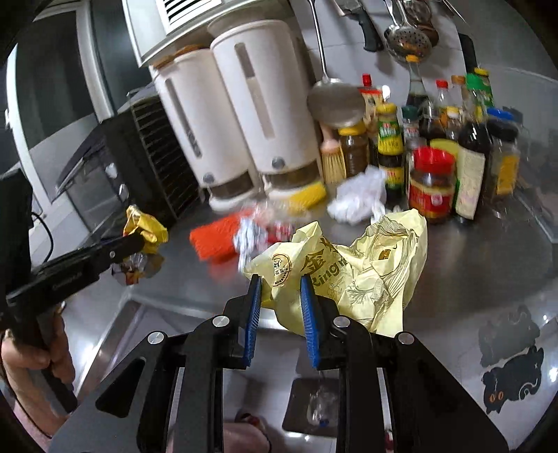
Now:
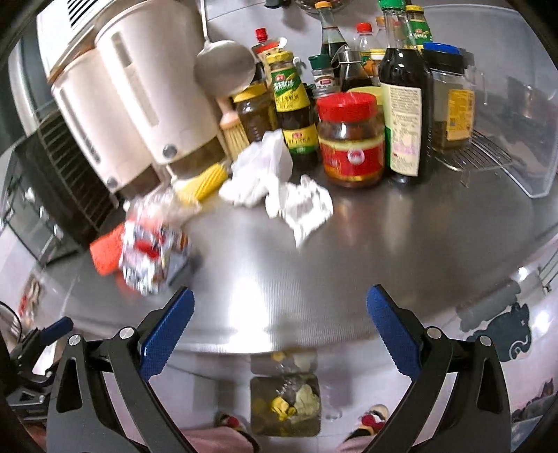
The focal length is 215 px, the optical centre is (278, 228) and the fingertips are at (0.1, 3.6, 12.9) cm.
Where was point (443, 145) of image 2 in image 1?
[493, 196]
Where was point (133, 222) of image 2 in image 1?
[251, 218]
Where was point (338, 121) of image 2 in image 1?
[427, 171]
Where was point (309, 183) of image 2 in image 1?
[403, 215]
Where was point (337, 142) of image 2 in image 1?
[424, 187]
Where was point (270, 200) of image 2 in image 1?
[374, 223]
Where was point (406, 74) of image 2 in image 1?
[477, 145]
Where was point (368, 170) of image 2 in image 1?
[442, 210]
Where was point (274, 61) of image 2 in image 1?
[383, 111]
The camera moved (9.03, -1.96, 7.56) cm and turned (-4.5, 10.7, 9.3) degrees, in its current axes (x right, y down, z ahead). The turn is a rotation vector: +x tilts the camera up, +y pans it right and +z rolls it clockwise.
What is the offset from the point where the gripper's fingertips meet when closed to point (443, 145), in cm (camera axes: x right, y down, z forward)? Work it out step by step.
Same point in image 1: (493, 196)
Lens distortion: too large to triangulate
Depth by eye: about 19.6 cm
Right of the camera: about 20.9 cm
Down from the camera: about -10.6 cm
From the fingertips = (right, down, depth) - fingertips = (20.9, -10.6, 19.6) - (0.1, 3.6, 12.9) = (20.8, -14.2, 6.7) cm
Between the fingers? no
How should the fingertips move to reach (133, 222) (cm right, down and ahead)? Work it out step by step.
Same point in image 1: (251, 218)
Lens distortion: too large to triangulate
Depth by eye: about 24.1 cm
Right of the camera: about -19.5 cm
Down from the camera: about -0.9 cm
From the fingertips = (right, down, depth) - fingertips = (-19.5, -0.9, 24.1) - (0.1, 3.6, 12.9) = (-19.6, -4.5, 11.2) cm
Between the fingers? no
